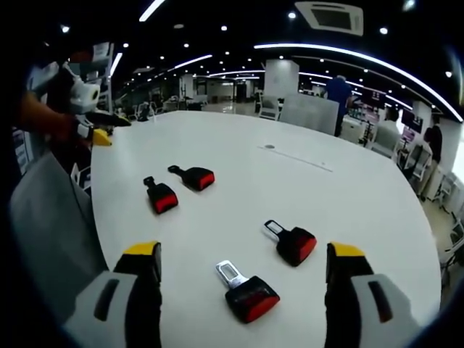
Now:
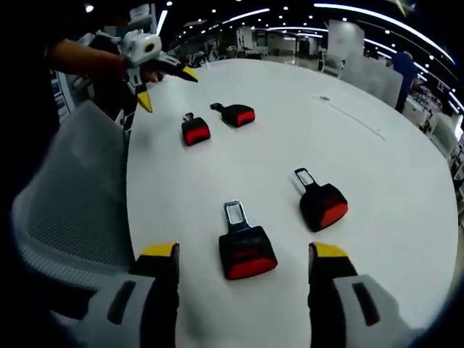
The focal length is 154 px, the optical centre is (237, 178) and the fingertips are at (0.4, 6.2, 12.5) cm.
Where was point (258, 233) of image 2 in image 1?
[256, 281]
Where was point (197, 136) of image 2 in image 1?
[166, 204]
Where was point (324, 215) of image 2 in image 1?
[300, 252]
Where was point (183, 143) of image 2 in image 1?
[153, 211]
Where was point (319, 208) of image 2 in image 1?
[294, 248]
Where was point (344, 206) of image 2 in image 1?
[313, 241]
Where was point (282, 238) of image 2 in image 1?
[273, 280]
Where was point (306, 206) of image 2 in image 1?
[282, 249]
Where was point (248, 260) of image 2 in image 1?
[258, 302]
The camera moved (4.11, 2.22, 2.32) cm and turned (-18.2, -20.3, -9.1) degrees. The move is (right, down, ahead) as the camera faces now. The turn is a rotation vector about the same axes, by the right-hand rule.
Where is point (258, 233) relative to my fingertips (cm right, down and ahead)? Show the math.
Match in image 1: (256, 281)
Lens distortion: significant, but it mostly cancels in the depth
Without the rotation = (256, 281) rotated by (18.2, 20.3, 9.1) degrees = (296, 232)
Parallax in x = 296 - 258 = 38 px
Pixels from centre = 296 - 237 = 59 px
Depth = (focal length × move right - pixels from centre × move ahead) / parallax = (154 × 4.11 - 59 × 2.32) / 38 = (632.94 - 136.88) / 38 = 496.06 / 38 = 13.1 cm
Right of the camera ≈ 1.8 cm
Down from the camera ≈ 4.9 cm
From the fingertips = (right, down, depth) - fingertips = (1.8, 4.9, 13.1) - (0.4, 6.2, 12.5) = (1.4, -1.3, 0.6) cm
If I closed now, would that point be between the fingertips? maybe
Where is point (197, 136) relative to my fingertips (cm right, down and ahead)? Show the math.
Match in image 1: (166, 204)
Lens distortion: too large to triangulate
Depth by eye ≈ 26.8 cm
Right of the camera ≈ -7.4 cm
Down from the camera ≈ -7.6 cm
From the fingertips = (right, down, depth) - fingertips = (-7.4, -7.6, 26.8) - (0.4, 6.2, 12.5) = (-7.8, -13.8, 14.3) cm
If I closed now, would that point be between the fingertips? no
